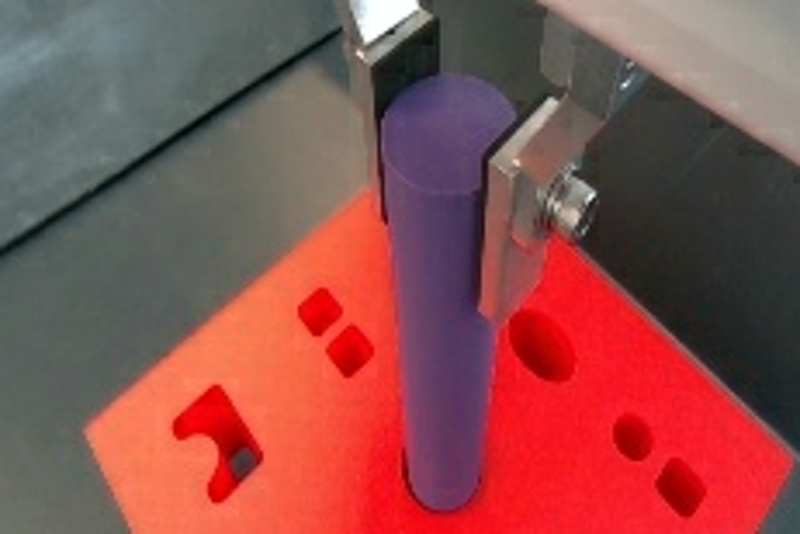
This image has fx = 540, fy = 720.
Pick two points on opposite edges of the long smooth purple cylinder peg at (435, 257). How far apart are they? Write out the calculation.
Actual size ~ 13.0 cm
Edges: (415, 496), (452, 74)
Apparent size = sqrt((452 - 415)**2 + (496 - 74)**2) = 424 px
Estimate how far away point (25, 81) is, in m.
0.35
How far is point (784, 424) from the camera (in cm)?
29.4
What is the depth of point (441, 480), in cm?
20.1
